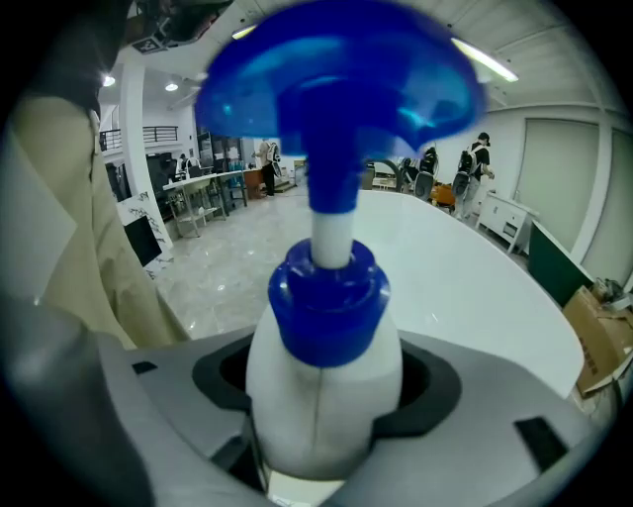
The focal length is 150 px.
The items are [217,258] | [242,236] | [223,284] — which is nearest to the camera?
[223,284]

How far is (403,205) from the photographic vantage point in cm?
110.4

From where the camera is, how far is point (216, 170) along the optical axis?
371.1 centimetres

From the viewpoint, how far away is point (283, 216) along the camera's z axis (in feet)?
8.51

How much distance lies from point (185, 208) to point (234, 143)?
612.2cm

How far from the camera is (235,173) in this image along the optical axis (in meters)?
2.52

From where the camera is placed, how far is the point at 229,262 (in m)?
1.42

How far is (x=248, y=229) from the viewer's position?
6.912 ft

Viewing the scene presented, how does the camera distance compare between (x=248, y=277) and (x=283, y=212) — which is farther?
(x=283, y=212)

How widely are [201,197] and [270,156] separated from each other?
76.76 inches

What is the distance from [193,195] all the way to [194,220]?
2.237 ft

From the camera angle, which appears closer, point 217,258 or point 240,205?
point 217,258

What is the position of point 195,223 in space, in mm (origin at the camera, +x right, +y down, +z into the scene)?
(-1808, -445, 1773)

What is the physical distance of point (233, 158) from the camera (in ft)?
19.69

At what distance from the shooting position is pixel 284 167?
566.4 centimetres

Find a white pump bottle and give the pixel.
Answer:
(321, 396)

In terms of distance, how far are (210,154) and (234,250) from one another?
8268 millimetres

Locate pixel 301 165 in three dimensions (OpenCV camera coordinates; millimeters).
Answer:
(-766, -3573, 5514)
